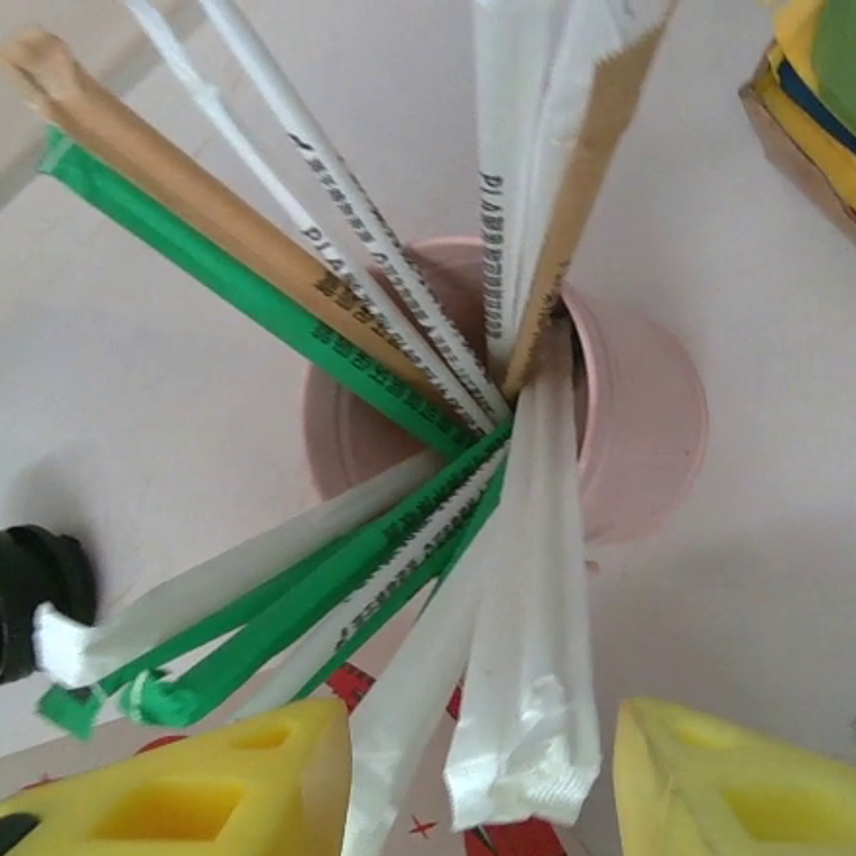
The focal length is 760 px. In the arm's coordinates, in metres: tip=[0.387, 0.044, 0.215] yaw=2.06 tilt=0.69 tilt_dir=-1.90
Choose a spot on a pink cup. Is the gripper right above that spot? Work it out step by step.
Pink cup: pixel (642, 415)
Spot straight below the gripper: (524, 712)
Gap right in the picture ~ -0.020 m (as if seen from straight overhead; perspective puts the point's pixel right of the landing spot)
Gap up in the picture ~ 0.049 m
Picture right, in the arm's axes = (cos(yaw), sin(yaw)) = (cos(2.06), sin(2.06)) = (-0.470, 0.883)
Picture up, in the arm's axes = (-sin(yaw), cos(yaw)) = (-0.883, -0.470)
Move = gap right * picture right + gap up * picture up = -0.020 * (-0.470, 0.883) + 0.049 * (-0.883, -0.470) = (-0.034, -0.041) m
Goal = tip + move = (0.387, 0.044) + (-0.034, -0.041) = (0.353, 0.003) m
Length of the move = sqrt((-0.034)**2 + (-0.041)**2) = 0.053 m
Lined up (within 0.02 m)? 0.053 >= 0.02, so no
